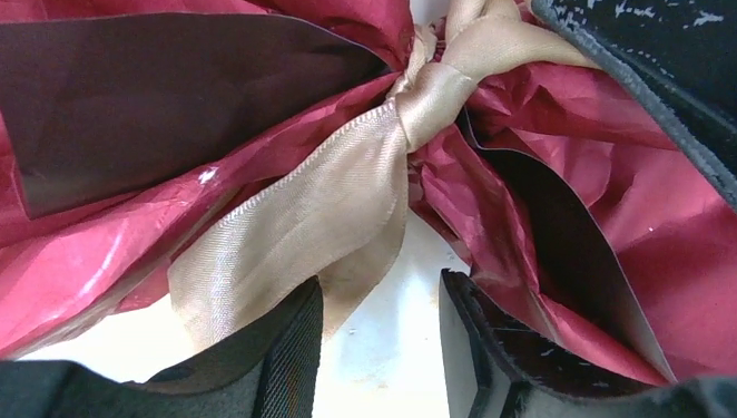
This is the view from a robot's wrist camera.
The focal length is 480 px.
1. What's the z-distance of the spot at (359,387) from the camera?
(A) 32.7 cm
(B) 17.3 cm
(B) 17.3 cm
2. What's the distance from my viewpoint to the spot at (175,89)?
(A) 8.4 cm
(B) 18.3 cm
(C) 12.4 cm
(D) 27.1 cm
(A) 8.4 cm
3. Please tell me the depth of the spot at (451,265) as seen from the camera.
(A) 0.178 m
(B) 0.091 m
(A) 0.178 m
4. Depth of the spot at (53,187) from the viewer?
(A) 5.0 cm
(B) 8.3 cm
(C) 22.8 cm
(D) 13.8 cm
(B) 8.3 cm
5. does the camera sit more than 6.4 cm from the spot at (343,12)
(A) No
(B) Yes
(B) Yes
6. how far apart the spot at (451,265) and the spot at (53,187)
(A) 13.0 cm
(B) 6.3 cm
(A) 13.0 cm
